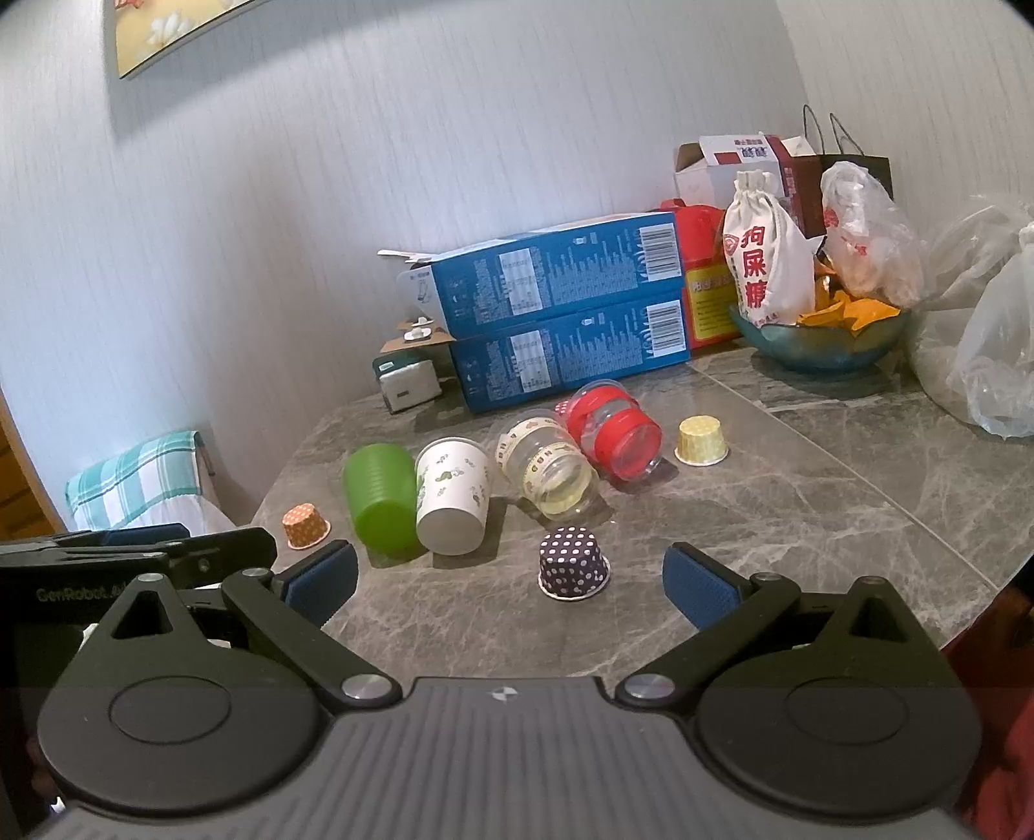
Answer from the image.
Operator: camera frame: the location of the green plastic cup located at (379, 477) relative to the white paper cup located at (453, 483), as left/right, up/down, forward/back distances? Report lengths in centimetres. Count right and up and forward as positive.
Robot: -6.6, 0.1, 2.7
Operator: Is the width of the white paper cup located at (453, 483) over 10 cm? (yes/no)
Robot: No.
